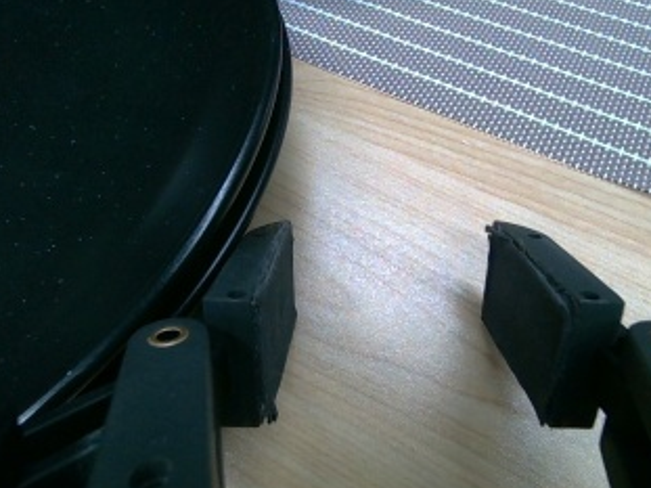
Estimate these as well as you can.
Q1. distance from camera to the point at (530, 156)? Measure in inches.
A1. Depth: 5 in.

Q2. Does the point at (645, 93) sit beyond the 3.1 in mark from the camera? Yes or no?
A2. Yes.

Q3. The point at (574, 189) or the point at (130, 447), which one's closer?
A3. Should be the point at (130, 447).

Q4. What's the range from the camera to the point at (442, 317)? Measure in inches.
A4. Maybe 4 in.

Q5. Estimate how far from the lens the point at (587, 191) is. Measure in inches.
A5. I'd estimate 5 in.

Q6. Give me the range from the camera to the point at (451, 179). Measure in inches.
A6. Roughly 5 in from the viewpoint.

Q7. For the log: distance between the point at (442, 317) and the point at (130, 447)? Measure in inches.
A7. I get 3 in.

